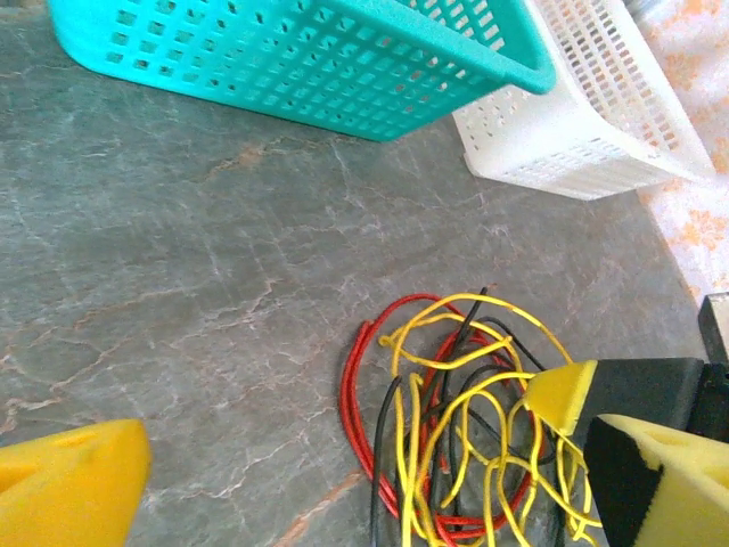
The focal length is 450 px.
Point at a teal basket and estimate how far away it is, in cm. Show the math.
Pixel: (370, 68)
Edge pixels: (92, 70), (553, 70)
Span in pixels = 553 - 92 = 461 px
True span ≈ 23.1 cm
Depth = focal length * true span / span in pixels = 450 * 23.1 / 461 = 22.5 cm
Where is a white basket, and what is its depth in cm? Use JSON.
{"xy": [611, 131], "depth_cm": 26.5}
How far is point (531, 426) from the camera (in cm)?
28.1
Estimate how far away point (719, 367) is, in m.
0.17
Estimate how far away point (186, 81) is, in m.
0.21
